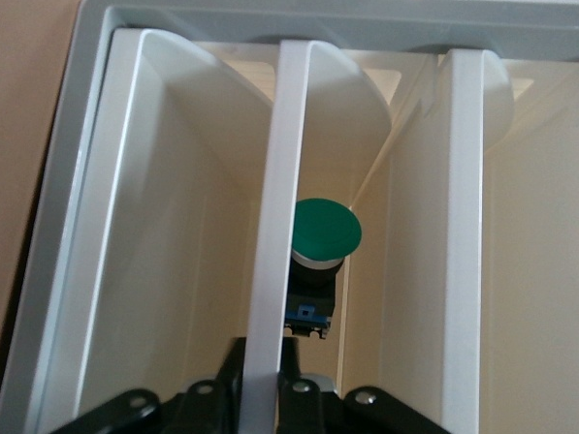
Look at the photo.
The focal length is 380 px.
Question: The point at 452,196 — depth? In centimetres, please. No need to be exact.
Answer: 13

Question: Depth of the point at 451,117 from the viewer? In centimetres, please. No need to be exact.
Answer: 14

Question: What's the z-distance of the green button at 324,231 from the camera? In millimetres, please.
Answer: 176

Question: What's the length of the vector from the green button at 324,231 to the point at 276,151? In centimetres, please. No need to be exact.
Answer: 5

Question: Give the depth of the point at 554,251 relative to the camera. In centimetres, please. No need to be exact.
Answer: 17

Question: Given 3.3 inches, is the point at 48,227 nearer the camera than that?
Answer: no

